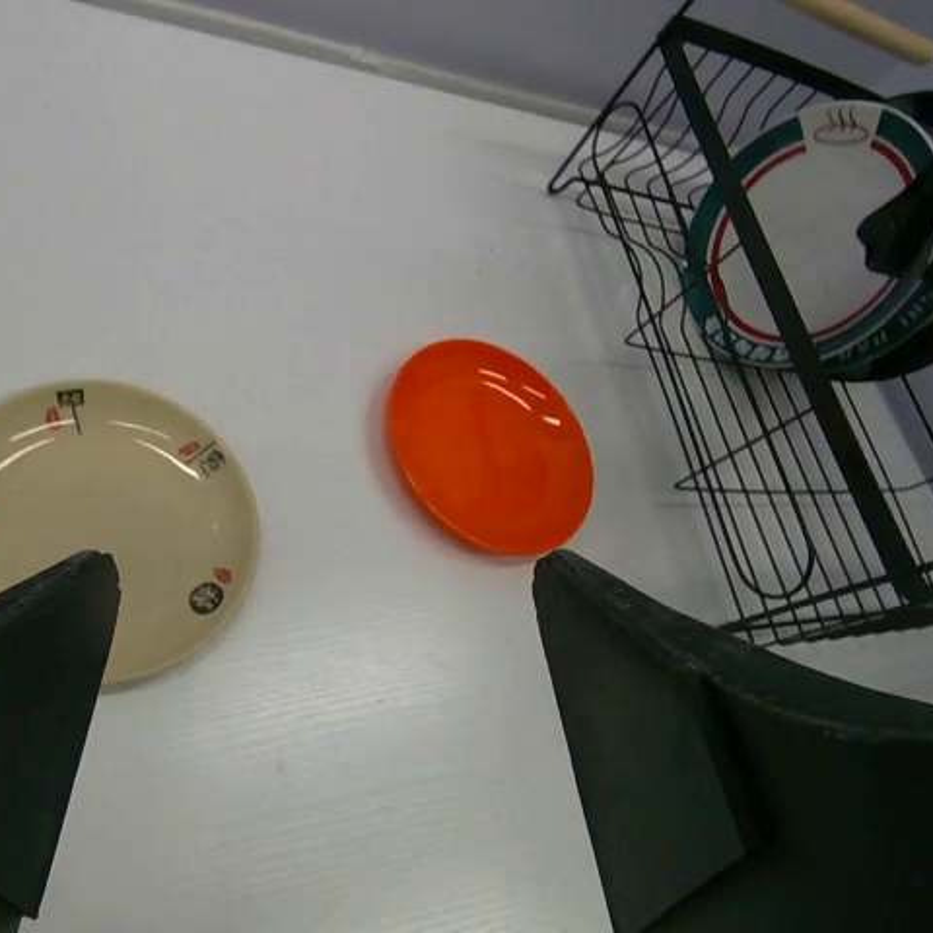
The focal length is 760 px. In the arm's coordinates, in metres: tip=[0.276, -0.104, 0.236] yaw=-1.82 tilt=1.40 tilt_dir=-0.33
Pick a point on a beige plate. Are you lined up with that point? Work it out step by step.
Beige plate: at (70, 467)
Spot straight below the gripper: (138, 739)
Error right in the image ≈ -0.049 m
Error up in the image ≈ 0.122 m
Image right, in the arm's axes = (cos(yaw), sin(yaw)) = (cos(-1.82), sin(-1.82)) = (-0.247, -0.969)
Image up, in the arm's axes = (-sin(yaw), cos(yaw)) = (0.969, -0.247)
Move = error right × image right + error up × image up = -0.049 × (-0.247, -0.969) + 0.122 × (0.969, -0.247) = (0.130, 0.017) m
Goal = tip + move = (0.276, -0.104) + (0.130, 0.017) = (0.406, -0.087) m
Length of the move = √(0.130² + 0.017²) = 0.131 m
Lined up (within 0.02 m)? 0.131 ≥ 0.02, so no
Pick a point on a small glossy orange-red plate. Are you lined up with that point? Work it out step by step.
Small glossy orange-red plate: at (490, 446)
Spot straight below the gripper: (138, 739)
Error right in the image ≈ 0.197 m
Error up in the image ≈ 0.191 m
Image right, in the arm's axes = (cos(yaw), sin(yaw)) = (cos(-1.82), sin(-1.82)) = (-0.247, -0.969)
Image up, in the arm's axes = (-sin(yaw), cos(yaw)) = (0.969, -0.247)
Move = error right × image right + error up × image up = 0.197 × (-0.247, -0.969) + 0.191 × (0.969, -0.247) = (0.136, -0.238) m
Goal = tip + move = (0.276, -0.104) + (0.136, -0.238) = (0.412, -0.342) m
Length of the move = √(0.136² + (-0.238)²) = 0.274 m
Lined up (within 0.02 m)? 0.274 ≥ 0.02, so no
